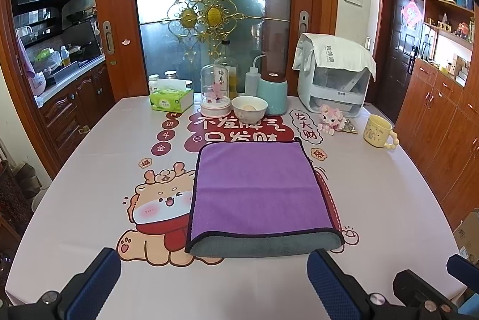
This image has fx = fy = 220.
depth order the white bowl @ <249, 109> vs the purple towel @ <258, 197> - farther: the white bowl
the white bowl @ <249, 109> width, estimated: 9cm
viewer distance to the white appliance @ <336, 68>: 57cm
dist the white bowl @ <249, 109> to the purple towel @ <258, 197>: 34cm
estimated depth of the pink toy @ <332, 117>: 60cm
